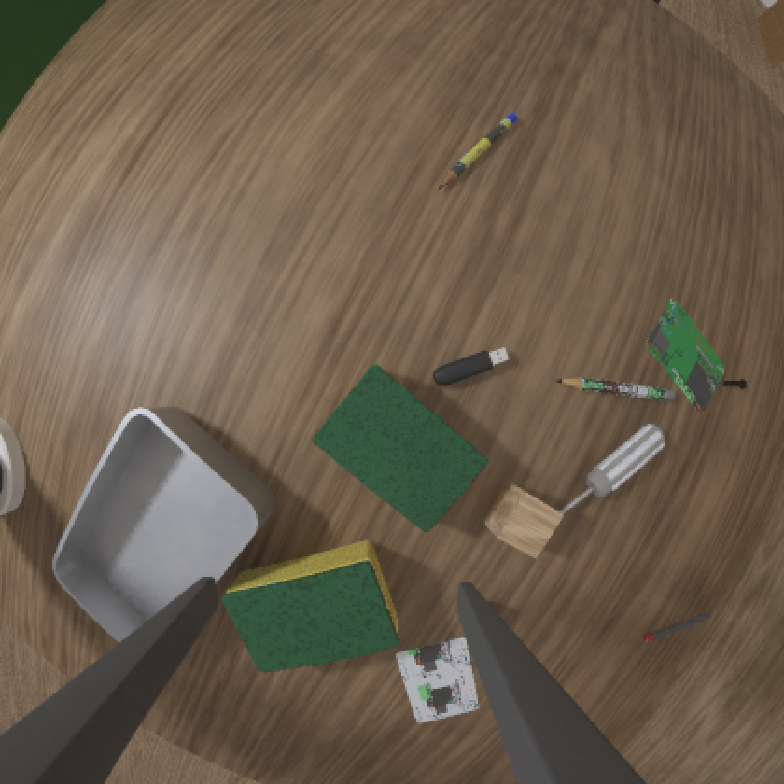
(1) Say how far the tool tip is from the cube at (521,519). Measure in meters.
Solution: About 0.149 meters straight-line.
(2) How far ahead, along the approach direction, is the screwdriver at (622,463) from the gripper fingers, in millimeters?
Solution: 120 millimeters.
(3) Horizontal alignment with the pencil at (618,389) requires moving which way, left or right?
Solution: Pretty sure it's right.
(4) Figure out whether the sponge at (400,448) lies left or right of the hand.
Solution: Right, as far as I can tell.
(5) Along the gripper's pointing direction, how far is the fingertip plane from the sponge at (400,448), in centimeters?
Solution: About 10.6 centimeters, forward only.
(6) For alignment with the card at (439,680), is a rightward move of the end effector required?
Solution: yes
